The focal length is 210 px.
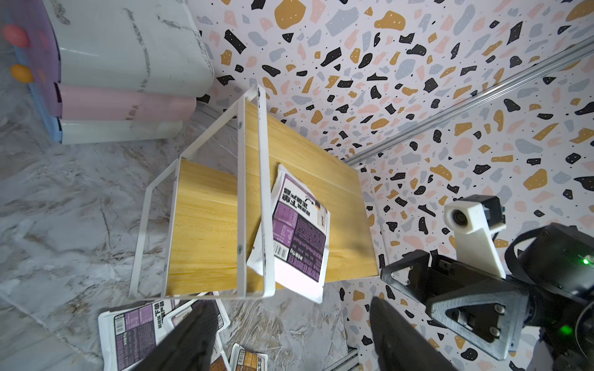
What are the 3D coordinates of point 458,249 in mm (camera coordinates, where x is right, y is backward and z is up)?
(202, -255, -65)

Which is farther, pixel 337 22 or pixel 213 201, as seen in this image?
pixel 337 22

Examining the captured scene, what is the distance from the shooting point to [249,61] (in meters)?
0.522

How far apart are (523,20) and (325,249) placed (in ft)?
2.375

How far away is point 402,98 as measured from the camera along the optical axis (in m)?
0.686

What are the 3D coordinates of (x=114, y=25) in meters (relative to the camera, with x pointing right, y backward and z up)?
(-0.225, -0.262, 0.198)

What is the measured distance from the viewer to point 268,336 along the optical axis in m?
0.548

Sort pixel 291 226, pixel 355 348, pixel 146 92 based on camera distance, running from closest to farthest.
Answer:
1. pixel 291 226
2. pixel 146 92
3. pixel 355 348

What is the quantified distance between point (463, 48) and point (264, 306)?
83.3 centimetres

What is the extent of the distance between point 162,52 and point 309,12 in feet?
1.028

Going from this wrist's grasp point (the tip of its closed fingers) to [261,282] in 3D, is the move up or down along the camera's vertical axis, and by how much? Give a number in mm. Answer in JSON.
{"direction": "down", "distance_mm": 24}

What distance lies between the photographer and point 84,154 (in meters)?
0.383

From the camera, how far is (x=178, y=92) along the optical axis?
0.343 meters

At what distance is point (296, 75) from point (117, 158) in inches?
18.17

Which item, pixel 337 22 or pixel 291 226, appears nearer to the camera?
pixel 291 226

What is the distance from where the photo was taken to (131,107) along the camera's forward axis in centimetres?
33.7

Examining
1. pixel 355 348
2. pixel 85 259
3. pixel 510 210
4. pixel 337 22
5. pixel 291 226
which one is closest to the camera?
pixel 291 226

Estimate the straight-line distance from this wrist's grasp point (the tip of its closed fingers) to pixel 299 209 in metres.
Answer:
0.146

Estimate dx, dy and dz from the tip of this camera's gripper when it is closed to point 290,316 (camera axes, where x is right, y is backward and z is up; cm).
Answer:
(-0.7, -52.7, -29.5)

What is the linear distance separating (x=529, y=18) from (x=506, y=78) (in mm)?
191

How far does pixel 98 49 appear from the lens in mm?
246

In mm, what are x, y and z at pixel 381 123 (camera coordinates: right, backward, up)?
(333, -786, 247)

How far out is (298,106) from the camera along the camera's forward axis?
679mm

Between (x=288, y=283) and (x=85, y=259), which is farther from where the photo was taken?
(x=85, y=259)

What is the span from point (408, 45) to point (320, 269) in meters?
0.586

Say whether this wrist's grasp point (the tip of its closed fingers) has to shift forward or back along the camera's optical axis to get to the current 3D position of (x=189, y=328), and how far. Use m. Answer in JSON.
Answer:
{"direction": "back", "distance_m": 0.020}

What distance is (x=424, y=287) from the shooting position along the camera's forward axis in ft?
0.927
